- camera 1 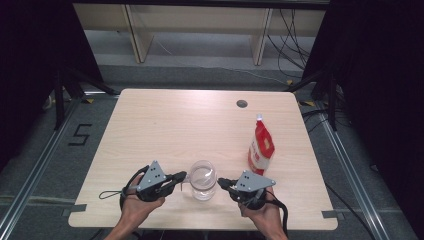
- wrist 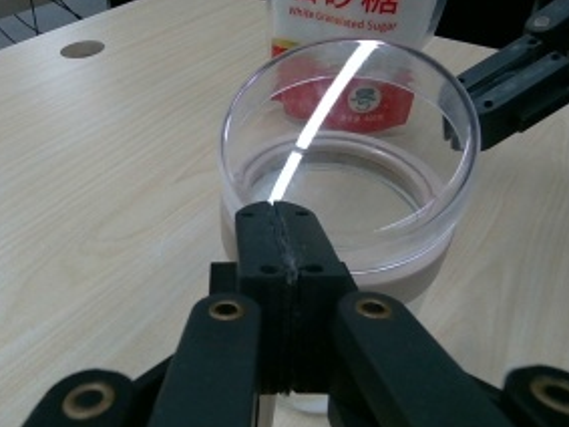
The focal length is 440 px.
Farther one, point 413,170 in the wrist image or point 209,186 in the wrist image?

point 209,186 in the wrist image

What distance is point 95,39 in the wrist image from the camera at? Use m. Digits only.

0.491

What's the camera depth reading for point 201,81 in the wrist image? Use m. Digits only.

0.420

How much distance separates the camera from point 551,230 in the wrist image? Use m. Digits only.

0.285

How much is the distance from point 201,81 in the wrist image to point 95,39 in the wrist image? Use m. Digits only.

0.178

